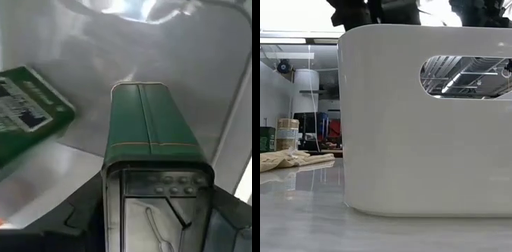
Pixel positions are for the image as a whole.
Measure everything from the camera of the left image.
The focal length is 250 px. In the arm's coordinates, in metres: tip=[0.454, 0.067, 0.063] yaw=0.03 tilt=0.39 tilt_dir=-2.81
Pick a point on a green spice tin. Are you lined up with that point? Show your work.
Green spice tin: at (146, 129)
Where the gripper would land: (147, 181)
Error right in the picture ≈ 0.002 m
Error up in the picture ≈ 0.031 m
Picture right, in the arm's axes = (cos(yaw), sin(yaw)) = (cos(0.03), sin(0.03)) = (1.000, 0.030)
Picture up, in the arm's axes = (-sin(yaw), cos(yaw)) = (-0.030, 1.000)
Move = error right × picture right + error up × picture up = 0.002 × (1.000, 0.030) + 0.031 × (-0.030, 1.000) = (0.001, 0.031) m
Goal = tip + move = (0.454, 0.067) + (0.001, 0.031) = (0.455, 0.098) m
Length of the move = √(0.001² + 0.031²) = 0.031 m
Lined up (within 0.02 m)? 0.031 ≥ 0.02, so no
